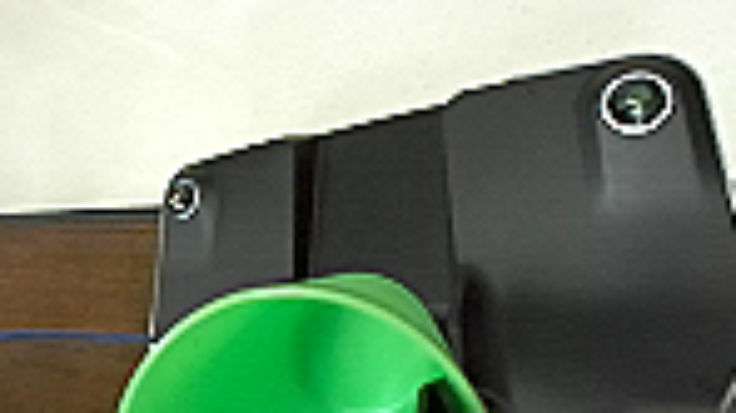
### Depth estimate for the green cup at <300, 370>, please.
18.3 centimeters

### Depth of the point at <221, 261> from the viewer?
58.0 centimeters

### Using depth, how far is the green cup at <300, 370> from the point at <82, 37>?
138.2 centimeters

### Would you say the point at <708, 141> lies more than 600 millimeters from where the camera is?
nope

